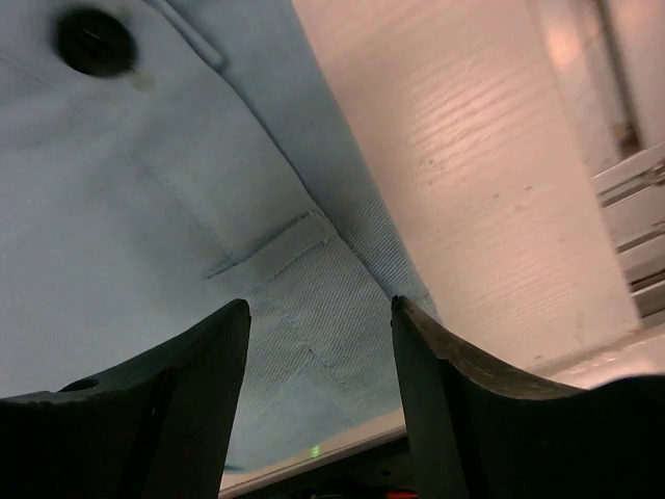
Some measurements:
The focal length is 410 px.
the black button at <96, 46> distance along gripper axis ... 48mm.
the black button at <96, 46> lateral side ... Left.
